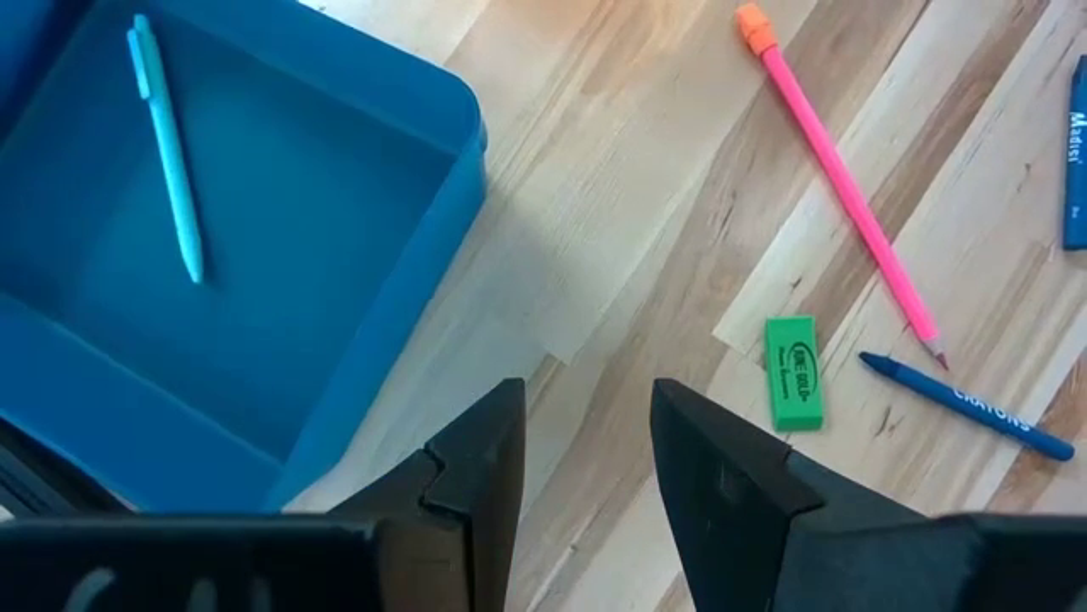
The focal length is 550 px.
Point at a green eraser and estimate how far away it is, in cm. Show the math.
Position in the image: (794, 369)
Opposite edges: (788, 317), (800, 430)
Span in the image = √((800 − 788)² + (430 − 317)²) = 114 px
Physical span ≈ 4.8 cm
Depth = focal length × physical span / span in the image = 550 × 4.8 / 114 = 23.2 cm
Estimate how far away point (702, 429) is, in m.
0.08
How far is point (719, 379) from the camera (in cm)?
23.9
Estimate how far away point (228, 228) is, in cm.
26.4
